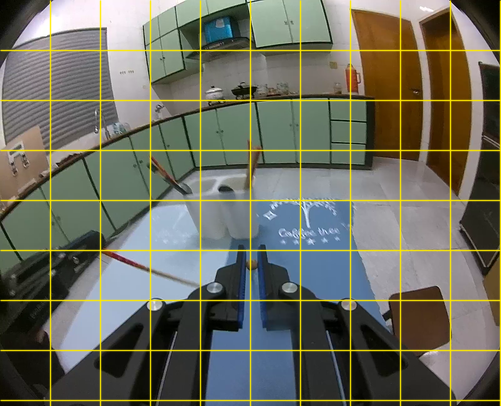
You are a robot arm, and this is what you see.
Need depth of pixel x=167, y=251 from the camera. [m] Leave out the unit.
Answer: 0.409
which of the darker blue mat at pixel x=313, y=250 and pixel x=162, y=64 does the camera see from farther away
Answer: pixel x=162, y=64
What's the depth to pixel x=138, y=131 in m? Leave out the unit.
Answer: 1.478
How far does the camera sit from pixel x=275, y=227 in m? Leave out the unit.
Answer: 0.435
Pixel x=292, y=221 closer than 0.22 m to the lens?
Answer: No.
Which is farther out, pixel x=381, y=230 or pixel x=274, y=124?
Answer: pixel x=274, y=124
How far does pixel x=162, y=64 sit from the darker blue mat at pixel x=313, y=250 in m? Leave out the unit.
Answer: 2.745
